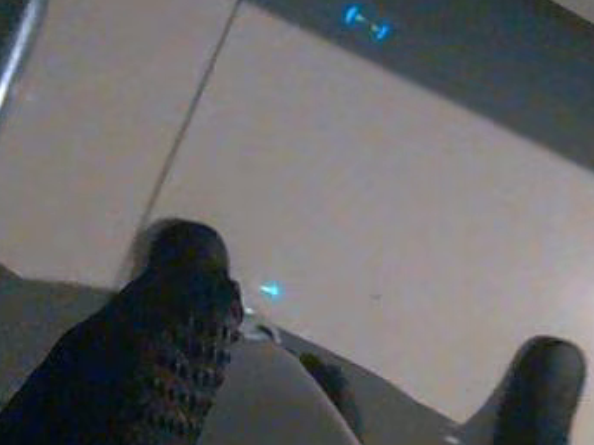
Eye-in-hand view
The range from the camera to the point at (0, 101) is 0.571m.
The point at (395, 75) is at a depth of 0.617m.
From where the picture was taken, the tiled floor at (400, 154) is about 0.623m away.
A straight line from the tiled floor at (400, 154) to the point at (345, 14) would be 0.129m long.
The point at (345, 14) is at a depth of 0.607m.
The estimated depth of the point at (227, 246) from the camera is 0.609m.
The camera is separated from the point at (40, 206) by 0.588m.
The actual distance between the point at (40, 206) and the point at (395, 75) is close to 0.312m.
